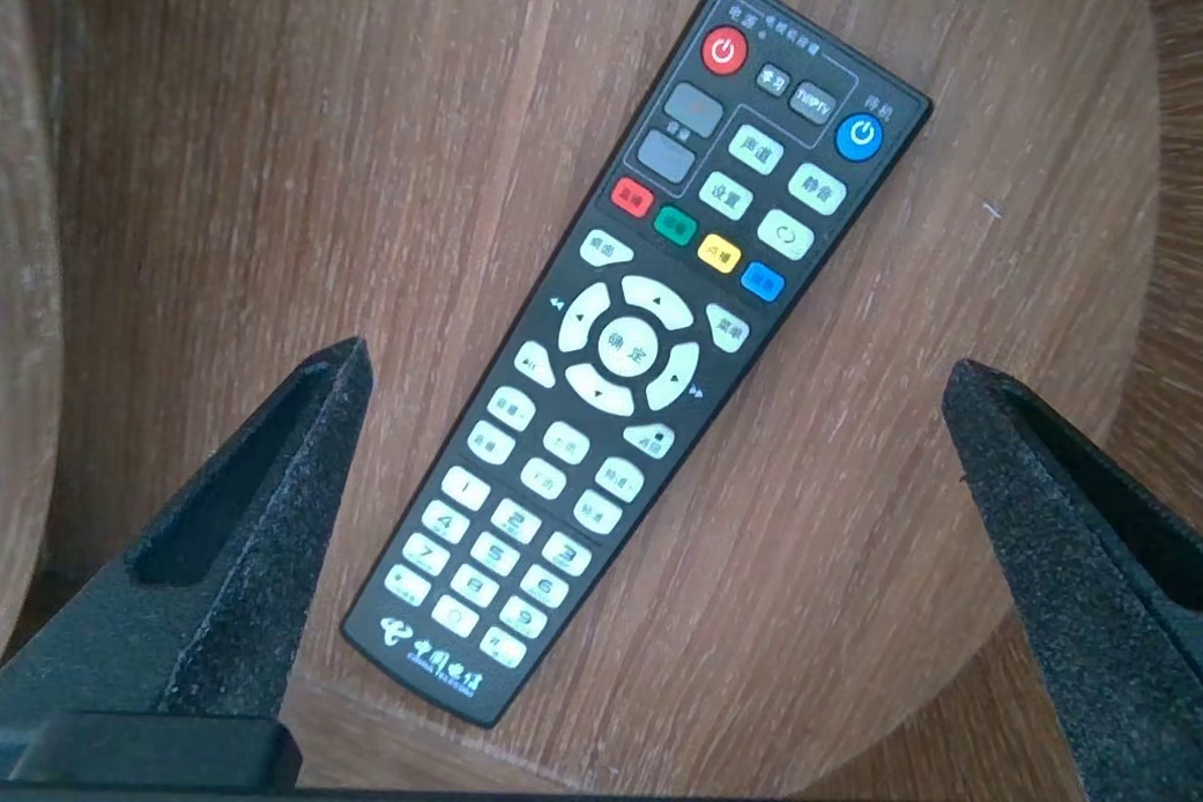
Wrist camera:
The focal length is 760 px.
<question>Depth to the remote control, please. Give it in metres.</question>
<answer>About 0.15 metres.</answer>
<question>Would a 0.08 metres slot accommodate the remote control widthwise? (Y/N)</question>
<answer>Y.</answer>
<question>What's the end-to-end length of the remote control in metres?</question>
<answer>About 0.18 metres.</answer>
